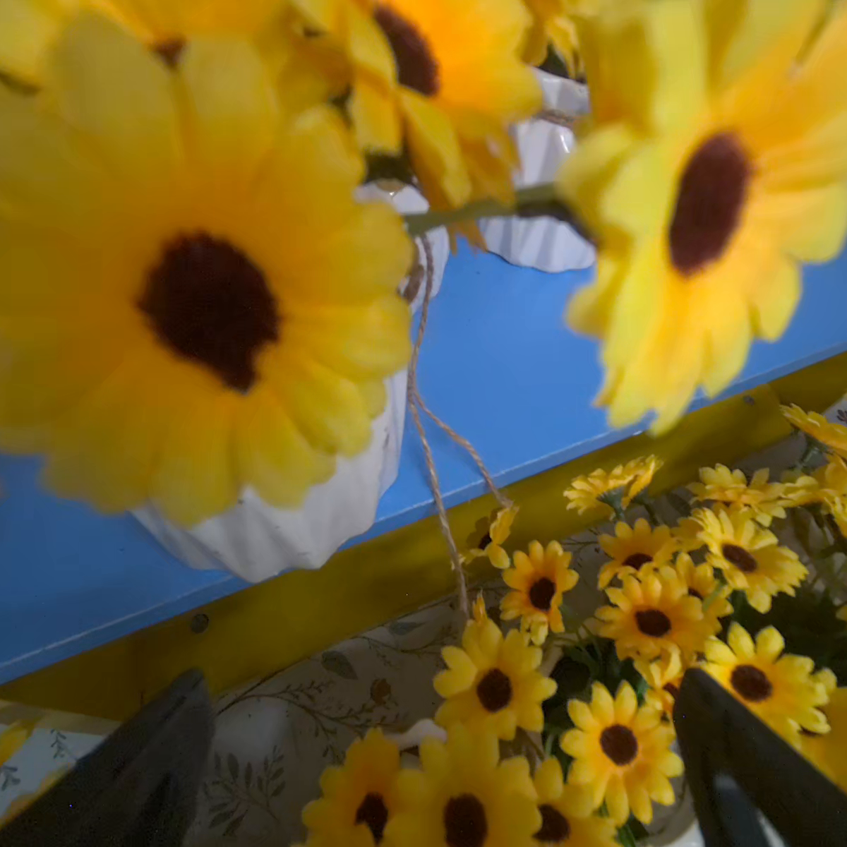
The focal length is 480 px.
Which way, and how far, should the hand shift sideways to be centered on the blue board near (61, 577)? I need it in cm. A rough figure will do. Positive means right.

-11

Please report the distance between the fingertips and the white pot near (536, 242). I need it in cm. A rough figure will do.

19

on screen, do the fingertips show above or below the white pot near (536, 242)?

below

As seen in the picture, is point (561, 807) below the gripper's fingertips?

yes

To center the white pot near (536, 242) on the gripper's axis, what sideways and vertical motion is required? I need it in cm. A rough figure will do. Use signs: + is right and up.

[5, 6]

